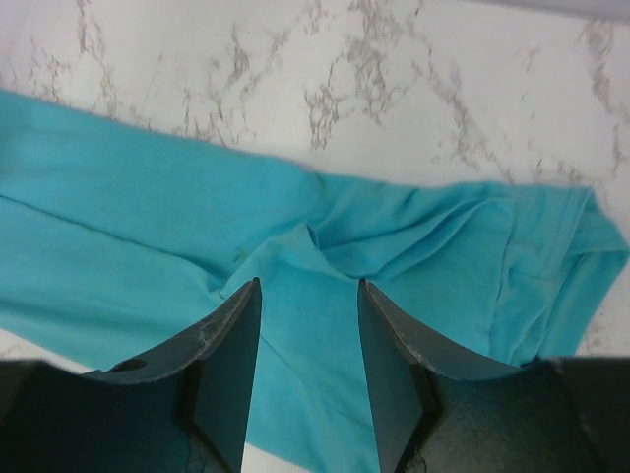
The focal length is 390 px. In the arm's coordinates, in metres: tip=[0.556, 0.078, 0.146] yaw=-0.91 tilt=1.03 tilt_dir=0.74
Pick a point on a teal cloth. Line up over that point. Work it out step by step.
Teal cloth: at (132, 229)
Spot straight below the gripper: (333, 295)
Error right in the image ≈ -0.158 m
Error up in the image ≈ 0.053 m
Image right, in the arm's axes = (cos(yaw), sin(yaw)) = (cos(-0.91), sin(-0.91)) = (0.614, -0.790)
Image up, in the arm's axes = (-sin(yaw), cos(yaw)) = (0.790, 0.614)
Move = error right · image right + error up · image up = -0.158 · (0.614, -0.790) + 0.053 · (0.790, 0.614) = (-0.055, 0.157) m
Target = tip + move = (0.556, 0.078) + (-0.055, 0.157) = (0.501, 0.235) m
Length of the move = √((-0.055)² + 0.157²) = 0.166 m
Lined up before the move (within 0.02 m)? 0.166 ≥ 0.02, so no
